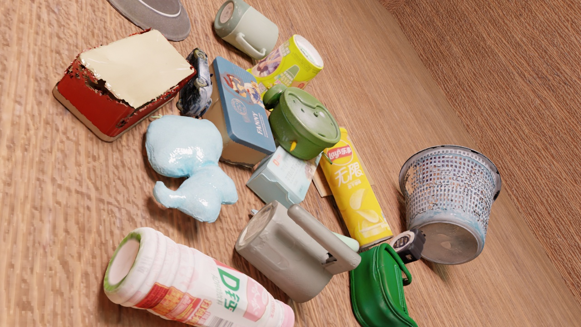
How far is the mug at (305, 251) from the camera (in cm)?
50.1
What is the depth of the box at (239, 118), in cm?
62.8
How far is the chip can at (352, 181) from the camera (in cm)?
74.2
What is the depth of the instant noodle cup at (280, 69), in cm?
79.0
